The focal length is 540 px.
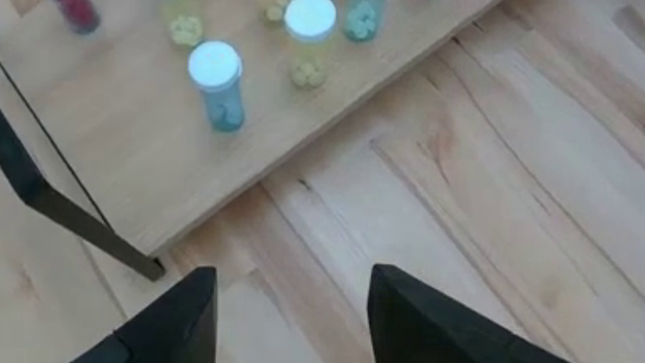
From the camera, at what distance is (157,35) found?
13.97 inches

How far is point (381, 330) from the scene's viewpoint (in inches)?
3.83

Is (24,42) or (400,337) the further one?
(24,42)

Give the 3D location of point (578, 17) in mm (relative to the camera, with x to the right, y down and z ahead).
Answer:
(185, -120, 427)

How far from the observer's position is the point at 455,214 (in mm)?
371

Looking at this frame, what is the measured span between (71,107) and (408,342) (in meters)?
0.31

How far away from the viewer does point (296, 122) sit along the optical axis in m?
0.34

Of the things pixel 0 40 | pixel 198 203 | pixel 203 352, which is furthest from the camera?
pixel 0 40

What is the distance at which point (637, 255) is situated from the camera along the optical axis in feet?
1.21

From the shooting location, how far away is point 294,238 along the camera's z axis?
0.36 meters

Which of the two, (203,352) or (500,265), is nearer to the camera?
(203,352)

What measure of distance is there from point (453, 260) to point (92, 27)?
0.28 m

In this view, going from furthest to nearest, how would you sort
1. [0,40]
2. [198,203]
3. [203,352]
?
[0,40] → [198,203] → [203,352]

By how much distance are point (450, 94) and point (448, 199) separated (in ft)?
0.26

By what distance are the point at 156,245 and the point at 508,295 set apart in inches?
8.68

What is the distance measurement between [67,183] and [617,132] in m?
0.38

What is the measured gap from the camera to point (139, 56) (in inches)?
13.74

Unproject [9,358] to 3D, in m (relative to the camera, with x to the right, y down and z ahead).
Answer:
(-0.202, 0.115, 0.322)

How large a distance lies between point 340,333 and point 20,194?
217 millimetres

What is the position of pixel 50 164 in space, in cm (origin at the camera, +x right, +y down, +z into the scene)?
(-19.6, -1.2, 36.8)

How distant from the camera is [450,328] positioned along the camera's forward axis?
0.08m

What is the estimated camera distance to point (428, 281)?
0.36m

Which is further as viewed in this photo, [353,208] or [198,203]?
[353,208]
